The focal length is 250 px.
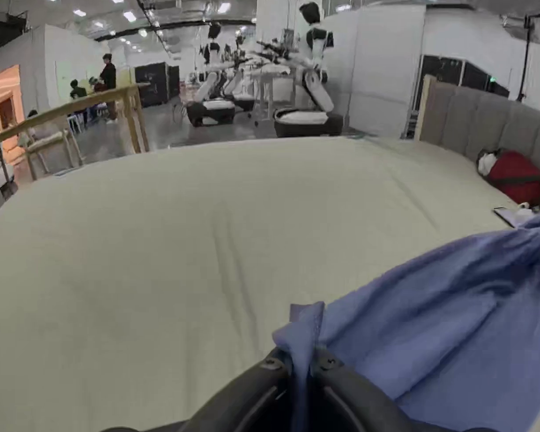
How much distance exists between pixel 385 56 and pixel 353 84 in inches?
25.52

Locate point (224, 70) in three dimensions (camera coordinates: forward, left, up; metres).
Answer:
(3.279, 0.706, 2.126)

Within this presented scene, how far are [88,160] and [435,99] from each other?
3.56 meters

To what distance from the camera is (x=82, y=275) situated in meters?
0.33

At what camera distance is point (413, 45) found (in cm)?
202.4

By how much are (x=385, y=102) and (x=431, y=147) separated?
6.459ft

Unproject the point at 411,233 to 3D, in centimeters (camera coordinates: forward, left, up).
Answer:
(41.8, -26.3, -3.0)

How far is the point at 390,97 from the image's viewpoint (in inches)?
100.04

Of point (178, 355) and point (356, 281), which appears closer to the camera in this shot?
point (178, 355)

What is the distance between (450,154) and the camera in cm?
97.4

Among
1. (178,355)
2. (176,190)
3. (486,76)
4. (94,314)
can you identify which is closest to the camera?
(178,355)

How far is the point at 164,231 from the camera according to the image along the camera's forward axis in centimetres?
43.2

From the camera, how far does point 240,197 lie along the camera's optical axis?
543 millimetres

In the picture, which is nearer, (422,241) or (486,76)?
(422,241)

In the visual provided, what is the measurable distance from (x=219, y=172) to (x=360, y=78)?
3.03m

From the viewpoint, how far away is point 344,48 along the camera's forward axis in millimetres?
2901

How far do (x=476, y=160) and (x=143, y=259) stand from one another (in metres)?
1.21

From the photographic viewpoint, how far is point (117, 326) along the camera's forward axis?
0.833 feet

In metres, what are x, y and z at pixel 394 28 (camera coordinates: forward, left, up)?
(2.126, -1.330, 2.213)

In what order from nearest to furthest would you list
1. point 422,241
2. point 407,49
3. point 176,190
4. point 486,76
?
point 422,241 < point 176,190 < point 407,49 < point 486,76

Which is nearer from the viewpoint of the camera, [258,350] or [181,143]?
[258,350]

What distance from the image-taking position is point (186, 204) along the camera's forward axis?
1.701ft

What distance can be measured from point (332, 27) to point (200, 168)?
3.65 m
